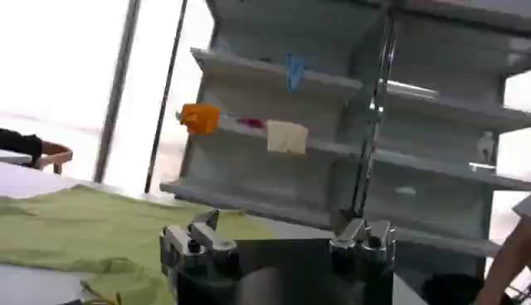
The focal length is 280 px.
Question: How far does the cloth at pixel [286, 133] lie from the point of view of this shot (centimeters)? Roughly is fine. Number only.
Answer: 135

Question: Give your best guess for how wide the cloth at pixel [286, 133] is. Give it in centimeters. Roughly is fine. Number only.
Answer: 19

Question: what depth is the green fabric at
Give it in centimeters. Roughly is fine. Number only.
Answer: 45

